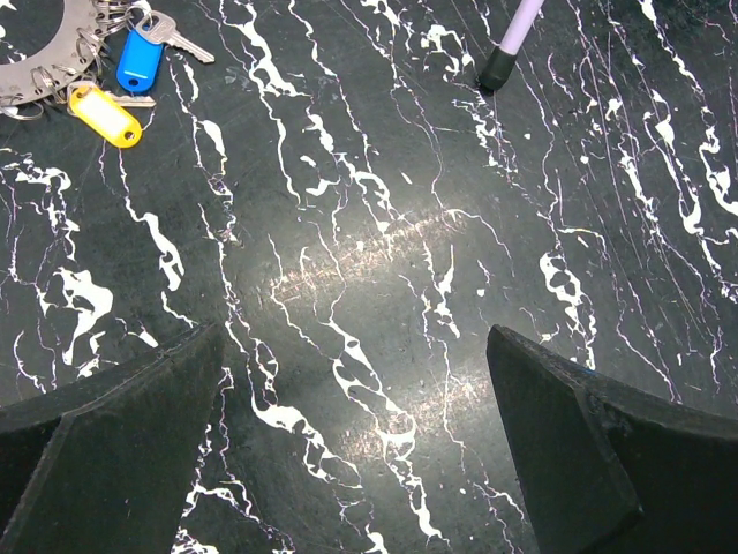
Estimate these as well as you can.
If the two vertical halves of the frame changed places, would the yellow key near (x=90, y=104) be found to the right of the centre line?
Yes
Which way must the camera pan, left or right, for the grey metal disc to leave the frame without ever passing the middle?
Right
